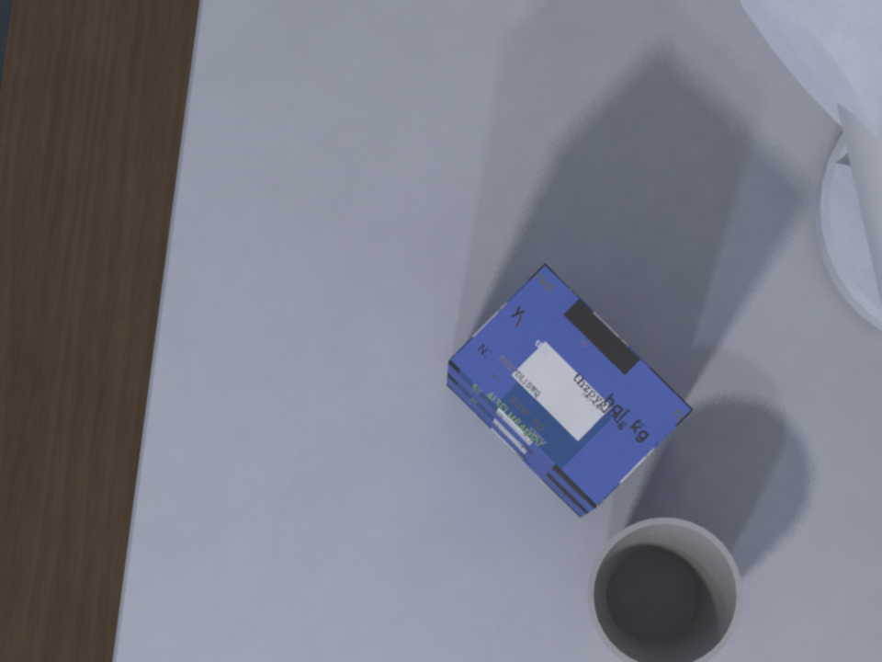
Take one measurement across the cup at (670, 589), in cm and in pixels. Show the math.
Real size ≈ 7.3 cm
Opposite edges: (588, 589), (741, 589)
Size in pixels = 741 − 588 = 153 px
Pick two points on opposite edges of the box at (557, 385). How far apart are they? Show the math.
Real size ≈ 9.5 cm
Opposite edges: (490, 318), (638, 465)
Size in pixels = √((638 − 490)² + (465 − 318)²) = 209 px
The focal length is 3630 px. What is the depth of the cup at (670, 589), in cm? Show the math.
Depth = focal length × real size / size in pixels = 3630 × 7.3 / 153 = 173.2 cm
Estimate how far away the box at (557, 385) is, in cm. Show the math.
Depth = focal length × real size / size in pixels = 3630 × 9.5 / 209 = 165.0 cm
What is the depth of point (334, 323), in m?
1.839
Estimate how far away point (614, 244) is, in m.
1.842
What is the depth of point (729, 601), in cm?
173.7
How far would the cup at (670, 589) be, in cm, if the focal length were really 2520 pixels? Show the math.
Depth = focal length × real size / size in pixels = 2520 × 7.3 / 153 = 120.2 cm
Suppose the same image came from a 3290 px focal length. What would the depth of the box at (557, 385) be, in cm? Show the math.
Depth = focal length × real size / size in pixels = 3290 × 9.5 / 209 = 149.5 cm
